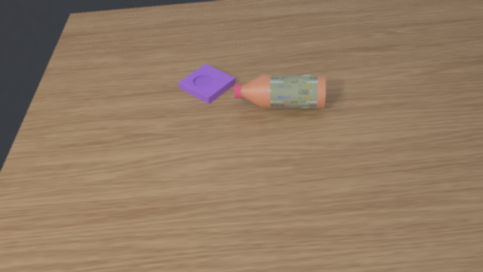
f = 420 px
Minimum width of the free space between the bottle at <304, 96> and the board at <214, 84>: 0.038 m
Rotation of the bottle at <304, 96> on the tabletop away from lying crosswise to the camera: 5°
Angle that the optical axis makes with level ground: 45°
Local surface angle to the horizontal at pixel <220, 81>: 1°
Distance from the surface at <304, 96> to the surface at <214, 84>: 0.205 m
